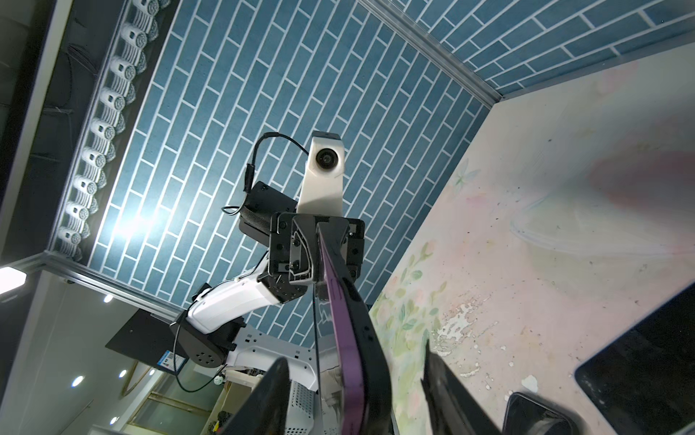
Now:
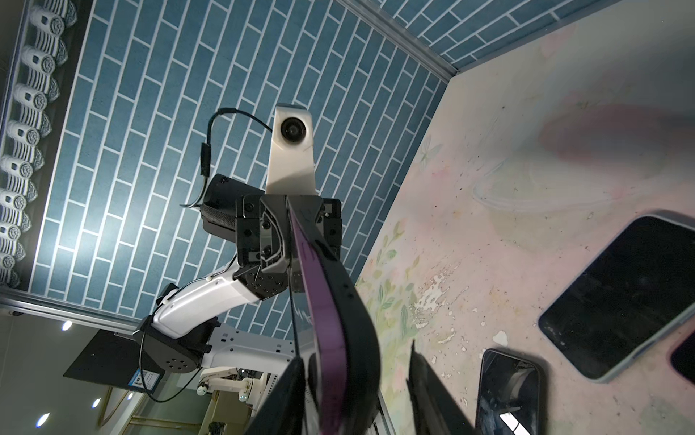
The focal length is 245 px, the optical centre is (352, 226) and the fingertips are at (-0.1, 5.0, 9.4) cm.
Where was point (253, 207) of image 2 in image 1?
[286, 225]
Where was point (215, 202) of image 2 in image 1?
[254, 206]
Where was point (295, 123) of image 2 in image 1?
[329, 153]
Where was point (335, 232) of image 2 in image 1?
[357, 252]
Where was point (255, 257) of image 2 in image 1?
[284, 268]
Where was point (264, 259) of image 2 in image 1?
[292, 273]
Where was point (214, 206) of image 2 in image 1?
[252, 209]
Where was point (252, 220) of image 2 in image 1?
[284, 236]
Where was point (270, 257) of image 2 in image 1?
[298, 273]
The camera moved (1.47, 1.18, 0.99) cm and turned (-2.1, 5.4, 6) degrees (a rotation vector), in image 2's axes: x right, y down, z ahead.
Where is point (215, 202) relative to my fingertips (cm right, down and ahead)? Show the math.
Same point in image 1: (254, 206)
Lens distortion: small
Corrected for the turn = (254, 206) rotated by (2.1, -5.4, -6) degrees = (224, 208)
Shift in x = 224 - 215 = 9 px, too small to triangulate
Estimated depth ≈ 26.4 cm
Right of the camera ≈ -14.9 cm
Down from the camera ≈ -2.5 cm
Offset = (right, down, depth) - fingertips = (-14.9, -2.5, 26.4) - (-0.1, 5.0, 9.4) = (-14.8, -7.5, 17.0) cm
If I closed now, would that point be between the fingertips? no
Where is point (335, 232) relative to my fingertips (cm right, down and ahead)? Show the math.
Same point in image 1: (357, 252)
Lens distortion: small
Corrected for the turn = (357, 252) rotated by (2.1, -5.4, -6) degrees = (336, 244)
Shift in y = 244 - 232 = 12 px
Pixels from centre = 244 - 226 = 18 px
Depth = (focal length · move down - pixels from centre · move ahead) / shift = (245 · 1.18 - 18 · 0.99) / 12 = (289.1 - 17.82) / 12 = 271.28 / 12 = 22.6 cm
Right of the camera = (x - centre x) · depth / focal length = (335 - 352) · 22.6 / 245 = -1.6 cm
Down from the camera = (y - centre y) · depth / focal length = (232 - 226) · 22.6 / 245 = 0.6 cm
Offset = (right, down, depth) - fingertips = (-1.6, 0.6, 22.6) - (-0.1, 5.0, 9.4) = (-1.5, -4.4, 13.2) cm
If I closed now, would that point be between the fingertips? no
